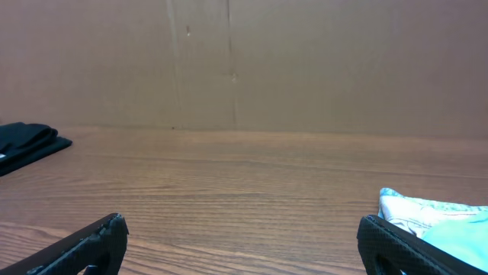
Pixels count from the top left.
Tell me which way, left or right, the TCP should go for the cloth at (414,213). right
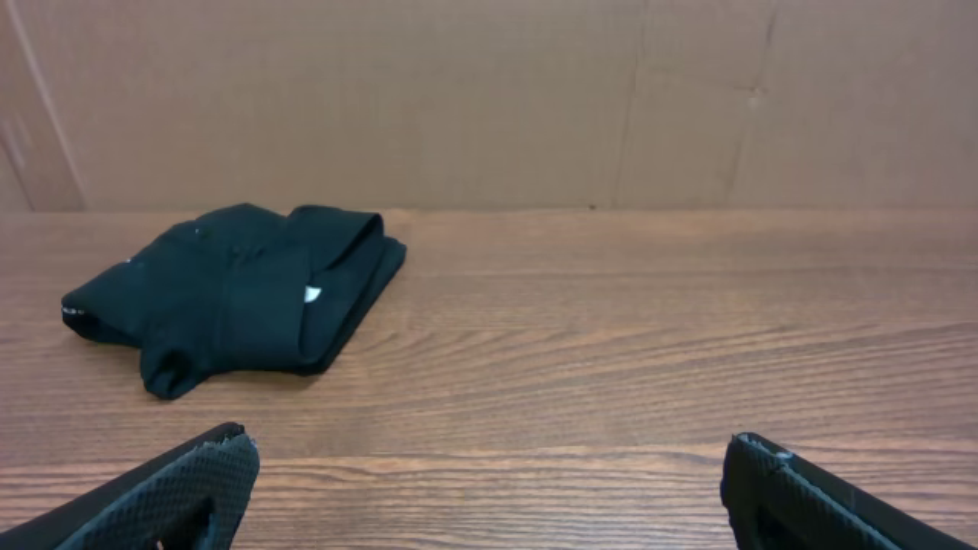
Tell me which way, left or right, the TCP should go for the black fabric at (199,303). left
